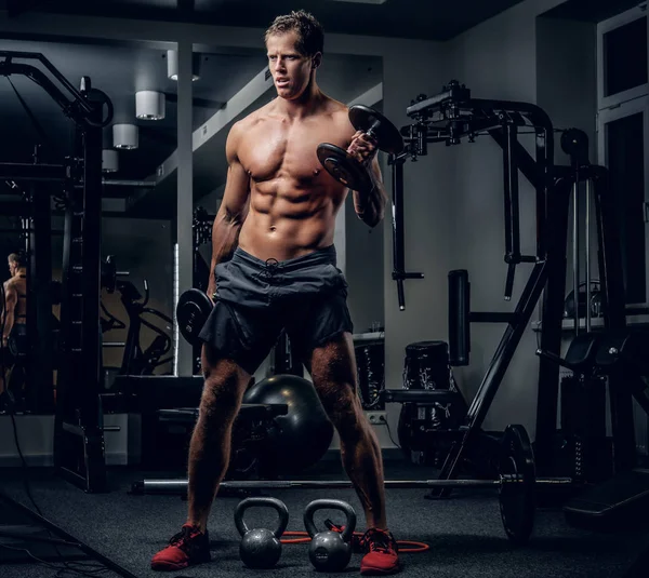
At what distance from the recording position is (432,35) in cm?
658

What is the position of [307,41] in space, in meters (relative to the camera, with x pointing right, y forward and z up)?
(-0.05, 2.70, 0.67)

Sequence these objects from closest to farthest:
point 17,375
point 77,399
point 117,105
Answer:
point 77,399 → point 17,375 → point 117,105

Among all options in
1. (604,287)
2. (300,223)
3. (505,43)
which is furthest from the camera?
(505,43)

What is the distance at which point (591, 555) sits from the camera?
118 inches

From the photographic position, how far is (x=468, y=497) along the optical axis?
443 cm

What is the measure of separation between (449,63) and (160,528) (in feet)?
13.6

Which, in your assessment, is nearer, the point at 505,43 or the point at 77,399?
the point at 77,399

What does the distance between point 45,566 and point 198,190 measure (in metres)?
9.89

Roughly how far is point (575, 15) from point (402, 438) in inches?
103

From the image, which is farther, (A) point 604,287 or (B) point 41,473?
(B) point 41,473

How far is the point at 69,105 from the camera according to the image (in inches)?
185

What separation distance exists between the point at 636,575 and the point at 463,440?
2.72 meters

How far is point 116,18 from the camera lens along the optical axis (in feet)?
20.1

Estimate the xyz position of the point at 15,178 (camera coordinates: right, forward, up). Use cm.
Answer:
(-140, 456, 50)

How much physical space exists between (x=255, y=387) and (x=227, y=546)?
194cm

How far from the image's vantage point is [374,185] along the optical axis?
8.97 feet

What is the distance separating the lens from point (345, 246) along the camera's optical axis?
8516 mm

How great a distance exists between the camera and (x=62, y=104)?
4676mm

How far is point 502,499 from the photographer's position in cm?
325

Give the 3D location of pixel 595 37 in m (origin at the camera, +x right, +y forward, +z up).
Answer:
(1.59, 5.89, 1.48)

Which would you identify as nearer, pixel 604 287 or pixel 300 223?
pixel 300 223

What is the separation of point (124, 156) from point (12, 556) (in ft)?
28.8
